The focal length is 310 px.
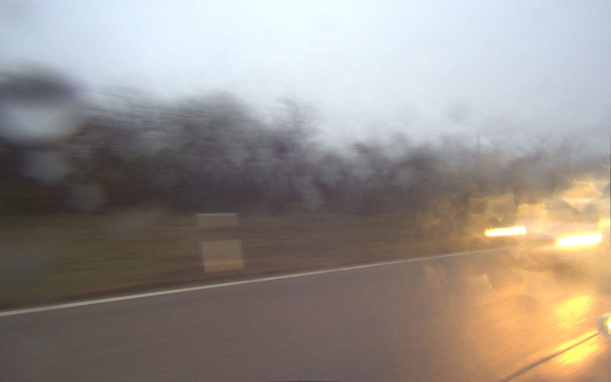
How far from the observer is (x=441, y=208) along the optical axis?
1443 centimetres

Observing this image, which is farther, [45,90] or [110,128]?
[110,128]

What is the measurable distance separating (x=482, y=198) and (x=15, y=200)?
18.5 meters

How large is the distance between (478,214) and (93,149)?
1549cm

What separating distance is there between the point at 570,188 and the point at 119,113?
28261mm

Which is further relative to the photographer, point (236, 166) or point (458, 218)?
point (458, 218)

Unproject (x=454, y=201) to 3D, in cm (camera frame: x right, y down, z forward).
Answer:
(717, 39, 1533)

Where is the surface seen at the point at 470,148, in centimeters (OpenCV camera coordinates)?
(900, -237, 1729)

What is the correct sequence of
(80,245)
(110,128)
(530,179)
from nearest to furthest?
1. (80,245)
2. (110,128)
3. (530,179)

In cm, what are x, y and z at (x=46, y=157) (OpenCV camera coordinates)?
(-668, -88, 800)

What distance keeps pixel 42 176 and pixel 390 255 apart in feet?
29.2

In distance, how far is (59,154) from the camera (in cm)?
812

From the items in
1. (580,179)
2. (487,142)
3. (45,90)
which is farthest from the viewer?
(580,179)

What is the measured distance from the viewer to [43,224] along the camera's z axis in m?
6.96

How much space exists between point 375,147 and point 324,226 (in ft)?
18.2

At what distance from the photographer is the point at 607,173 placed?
85.6ft

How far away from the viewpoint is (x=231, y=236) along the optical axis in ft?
27.5

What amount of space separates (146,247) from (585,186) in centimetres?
2920

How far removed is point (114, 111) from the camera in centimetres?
949

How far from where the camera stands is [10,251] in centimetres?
610

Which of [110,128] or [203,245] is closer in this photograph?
[203,245]

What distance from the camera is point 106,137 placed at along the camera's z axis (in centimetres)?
893

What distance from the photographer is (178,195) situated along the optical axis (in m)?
9.31
